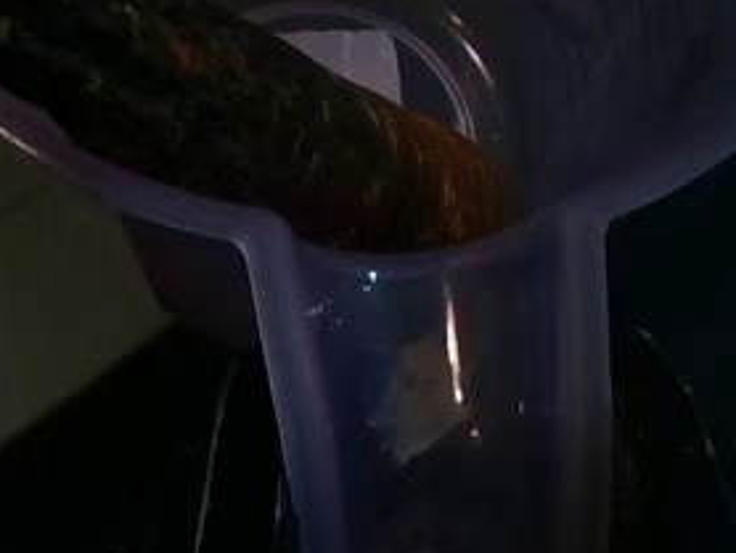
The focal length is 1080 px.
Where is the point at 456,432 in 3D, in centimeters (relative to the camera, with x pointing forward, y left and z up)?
(7.7, -0.6, -1.1)

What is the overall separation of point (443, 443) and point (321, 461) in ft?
0.033

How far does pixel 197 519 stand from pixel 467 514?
2.0 centimetres

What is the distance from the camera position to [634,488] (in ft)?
0.236

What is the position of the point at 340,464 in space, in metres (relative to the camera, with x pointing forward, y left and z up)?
(0.076, 0.002, -0.013)

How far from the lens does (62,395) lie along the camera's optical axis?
81.4 centimetres

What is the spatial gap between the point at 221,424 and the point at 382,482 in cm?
1.2

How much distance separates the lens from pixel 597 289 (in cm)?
7.6

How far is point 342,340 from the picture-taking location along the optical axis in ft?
0.244

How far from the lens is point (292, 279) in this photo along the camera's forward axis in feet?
0.241

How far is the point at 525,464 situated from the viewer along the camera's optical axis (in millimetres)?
77

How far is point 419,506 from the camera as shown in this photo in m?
0.079

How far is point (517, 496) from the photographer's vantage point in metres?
0.078
